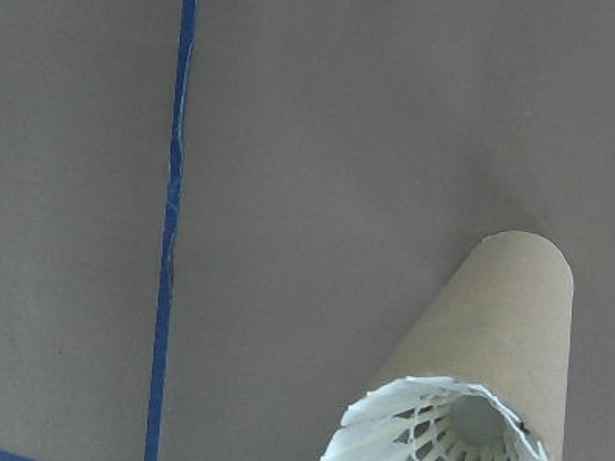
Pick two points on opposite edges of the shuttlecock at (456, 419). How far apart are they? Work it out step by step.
Physical size: about 6.5 cm
Opposite edges: (346, 412), (562, 426)
Size in the image = sqrt((562 - 346)^2 + (426 - 412)^2) = 216 px
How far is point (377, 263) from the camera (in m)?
0.444
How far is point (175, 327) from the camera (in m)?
0.486
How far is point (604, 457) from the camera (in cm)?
43.3
